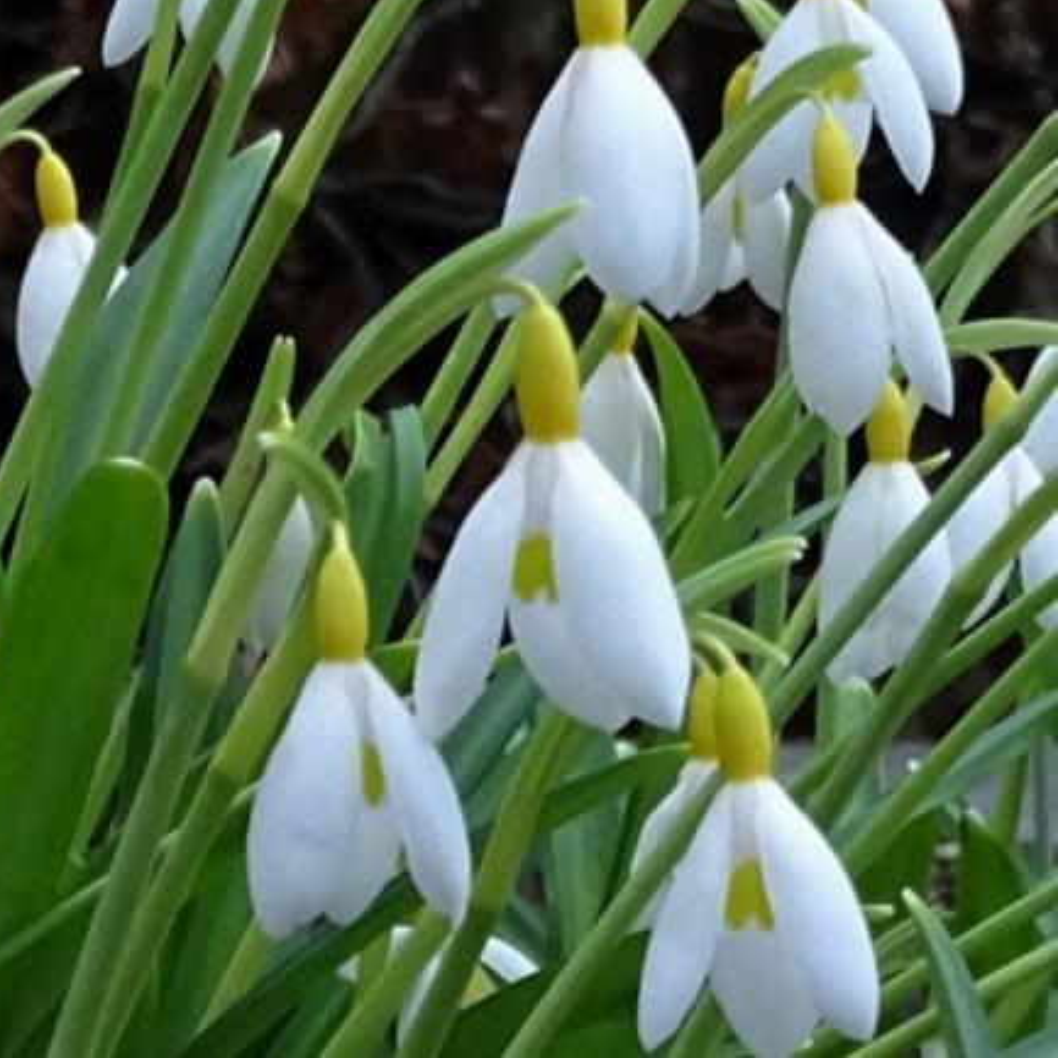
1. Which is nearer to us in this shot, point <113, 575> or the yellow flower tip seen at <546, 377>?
yellow flower tip seen at <546, 377>
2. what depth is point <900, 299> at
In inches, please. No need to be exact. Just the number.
17
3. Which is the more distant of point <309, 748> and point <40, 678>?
point <40, 678>
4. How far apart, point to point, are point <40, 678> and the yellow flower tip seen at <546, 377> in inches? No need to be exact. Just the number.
5
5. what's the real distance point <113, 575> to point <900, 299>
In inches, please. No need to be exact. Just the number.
4
